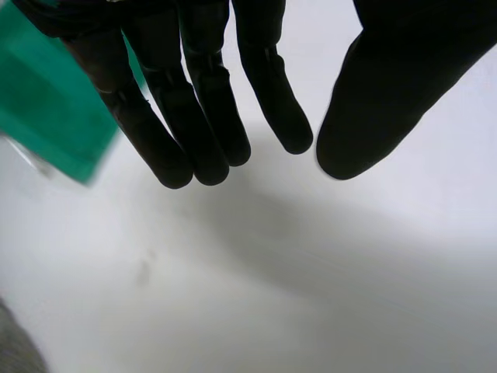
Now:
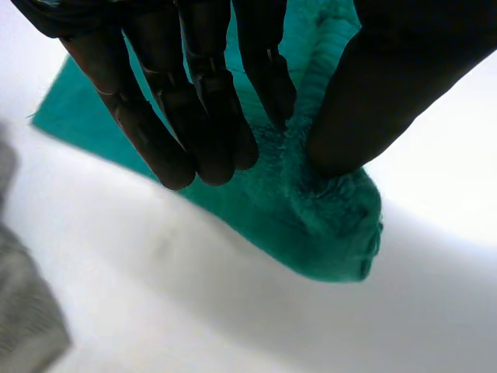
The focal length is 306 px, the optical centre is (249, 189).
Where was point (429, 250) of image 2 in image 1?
[400, 231]
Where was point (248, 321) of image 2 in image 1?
[238, 332]
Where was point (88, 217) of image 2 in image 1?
[66, 255]
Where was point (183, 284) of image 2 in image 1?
[168, 306]
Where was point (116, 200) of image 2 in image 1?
[93, 232]
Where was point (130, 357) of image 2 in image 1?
out of view
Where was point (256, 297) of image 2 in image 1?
[242, 306]
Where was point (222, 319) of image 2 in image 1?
[211, 335]
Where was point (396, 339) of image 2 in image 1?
[383, 324]
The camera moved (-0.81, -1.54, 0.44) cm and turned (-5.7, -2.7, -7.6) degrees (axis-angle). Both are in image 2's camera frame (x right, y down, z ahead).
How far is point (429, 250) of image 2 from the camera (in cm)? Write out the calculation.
In image 1: (400, 231)
Lens distortion: small
Corrected for the turn = (400, 231) rotated by (5.7, 2.7, 7.6) degrees = (411, 222)
Parallax in y = 222 - 250 = -28 px
Pixels from centre = 222 - 189 = 33 px
Depth = (focal length · move down - pixels from centre · move ahead) / parallax = (306 · (-1.54) - 33 · 0.44) / (-28) = (-471.24 - 14.52) / (-28) = -485.76 / (-28) = 17.3 cm
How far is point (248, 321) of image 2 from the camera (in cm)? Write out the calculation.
In image 1: (238, 332)
Lens distortion: small
Corrected for the turn = (238, 332) rotated by (5.7, 2.7, 7.6) degrees = (236, 295)
Parallax in y = 295 - 321 = -26 px
Pixels from centre = 295 - 189 = 106 px
Depth = (focal length · move down - pixels from centre · move ahead) / parallax = (306 · (-1.54) - 106 · 0.44) / (-26) = (-471.24 - 46.64) / (-26) = -517.88 / (-26) = 19.9 cm
